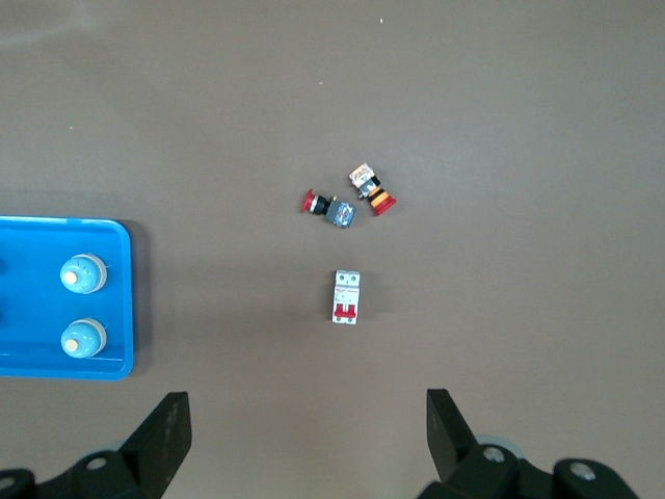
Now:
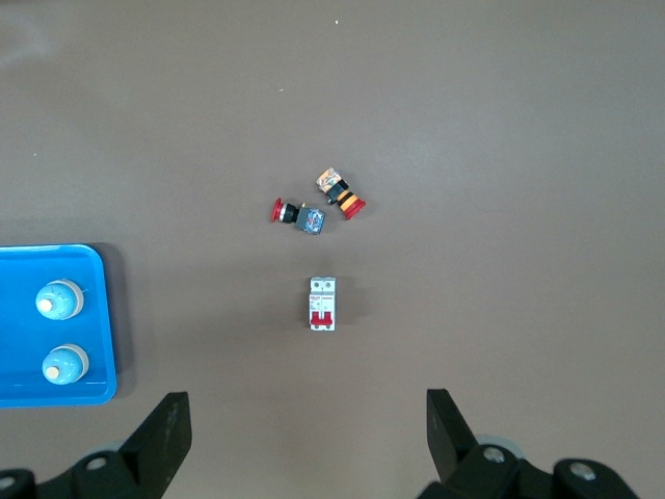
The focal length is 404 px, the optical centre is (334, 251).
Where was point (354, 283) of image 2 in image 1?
[378, 279]
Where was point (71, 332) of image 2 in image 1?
[92, 306]
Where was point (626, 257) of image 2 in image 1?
[646, 273]
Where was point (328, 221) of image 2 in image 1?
[358, 216]
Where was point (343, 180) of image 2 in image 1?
[376, 176]
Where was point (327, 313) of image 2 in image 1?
[351, 306]
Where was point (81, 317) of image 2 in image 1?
[103, 292]
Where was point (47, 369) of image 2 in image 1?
[66, 341]
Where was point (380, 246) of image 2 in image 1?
[406, 245]
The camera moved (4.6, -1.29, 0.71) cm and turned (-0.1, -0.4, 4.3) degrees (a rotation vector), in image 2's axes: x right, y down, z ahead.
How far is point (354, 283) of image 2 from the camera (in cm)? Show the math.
In image 1: (378, 279)
Lens distortion: small
Without the rotation = (378, 279) rotated by (0.1, 0.4, -4.3) degrees = (383, 275)
Shift in x = 383 − 354 = 29 px
Pixels from centre = 383 − 334 = 49 px
Depth = (focal length × move right − pixels from centre × move ahead) ÷ shift = (404 × 4.6 − 49 × 0.71) ÷ 29 = (1858.4 − 34.79) ÷ 29 = 1823.61 ÷ 29 = 62.9 cm
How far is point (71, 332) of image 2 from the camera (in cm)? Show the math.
In image 1: (92, 306)
Lens distortion: small
Without the rotation = (92, 306) rotated by (0.1, 0.4, -4.3) degrees = (101, 323)
Shift in x = 101 − 71 = 30 px
Pixels from centre = 101 − 334 = -233 px
Depth = (focal length × move right − pixels from centre × move ahead) ÷ shift = (404 × 4.6 − (-233) × 0.71) ÷ 30 = (1858.4 − (-165.43)) ÷ 30 = 2023.83 ÷ 30 = 67.5 cm
